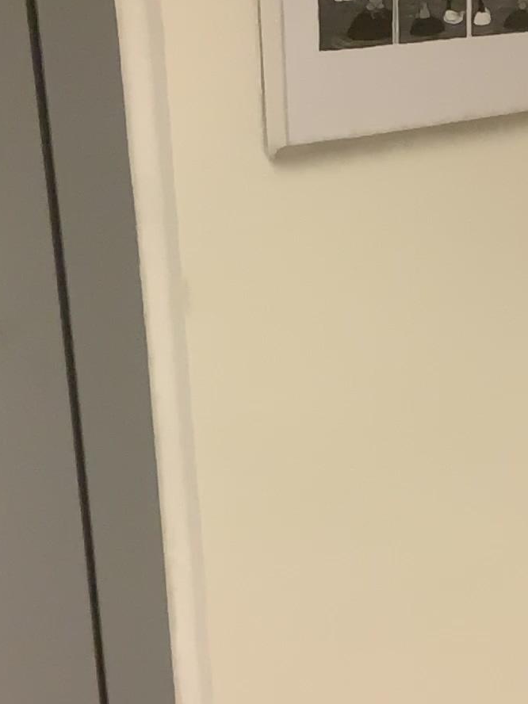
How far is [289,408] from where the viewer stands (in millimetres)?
624

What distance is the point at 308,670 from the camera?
0.67 metres

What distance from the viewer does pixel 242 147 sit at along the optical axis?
570mm

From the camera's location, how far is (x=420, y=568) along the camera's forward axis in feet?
2.29

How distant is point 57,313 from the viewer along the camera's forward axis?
0.57 m

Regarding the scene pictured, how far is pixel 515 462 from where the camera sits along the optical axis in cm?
71

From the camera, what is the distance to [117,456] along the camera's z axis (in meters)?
0.60

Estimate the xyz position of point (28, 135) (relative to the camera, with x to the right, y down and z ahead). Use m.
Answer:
(-0.10, -0.09, 0.54)

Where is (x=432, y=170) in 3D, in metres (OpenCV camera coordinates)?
(0.08, -0.09, 0.63)

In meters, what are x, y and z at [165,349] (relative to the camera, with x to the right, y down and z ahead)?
(-0.04, 0.00, 0.58)

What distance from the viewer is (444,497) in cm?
69

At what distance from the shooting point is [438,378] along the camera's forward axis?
67cm
